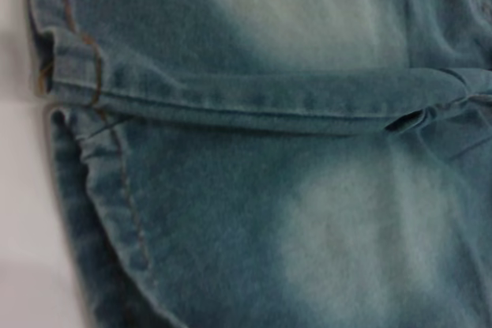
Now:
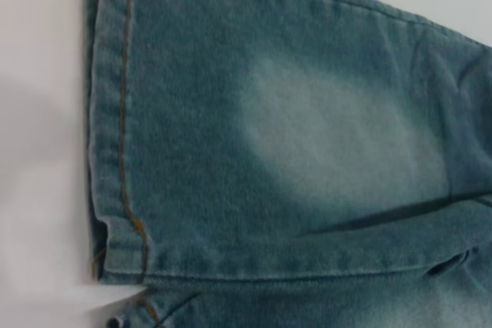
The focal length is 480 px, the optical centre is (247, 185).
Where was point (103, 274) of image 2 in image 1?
[53, 86]
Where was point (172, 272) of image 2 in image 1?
[131, 92]
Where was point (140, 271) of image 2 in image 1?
[94, 86]
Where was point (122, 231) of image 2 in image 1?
[70, 39]
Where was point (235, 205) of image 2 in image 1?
[195, 49]
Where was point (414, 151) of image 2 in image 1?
[376, 25]
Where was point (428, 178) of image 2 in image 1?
[390, 53]
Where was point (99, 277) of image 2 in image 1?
[49, 91]
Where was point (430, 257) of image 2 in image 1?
[392, 107]
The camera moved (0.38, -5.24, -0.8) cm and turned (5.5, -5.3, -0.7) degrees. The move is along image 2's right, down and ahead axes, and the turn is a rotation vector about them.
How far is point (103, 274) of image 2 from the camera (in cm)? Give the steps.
Same point in image 1: (53, 86)
Lens distortion: small
Corrected for the turn = (53, 86) rotated by (-5.5, 5.3, 0.7) degrees = (106, 134)
Shift in y = 134 - 274 = -140 px
Pixels from centre = 134 - 185 = -51 px
Depth = (focal length * move down - pixels from centre * move ahead) / shift = (480 * (-5.24) - (-51) * (-0.8)) / (-140) = (-2515.2 - 40.8) / (-140) = -2556 / (-140) = 18.3 cm
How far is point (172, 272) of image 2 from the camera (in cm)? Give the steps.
Same point in image 1: (131, 92)
Lens distortion: small
Corrected for the turn = (131, 92) rotated by (-5.5, 5.3, 0.7) degrees = (179, 139)
Shift in y = 139 - 272 = -133 px
Pixels from centre = 139 - 185 = -46 px
Depth = (focal length * move down - pixels from centre * move ahead) / shift = (480 * (-5.24) - (-46) * (-0.8)) / (-133) = (-2515.2 - 36.8) / (-133) = -2552 / (-133) = 19.2 cm
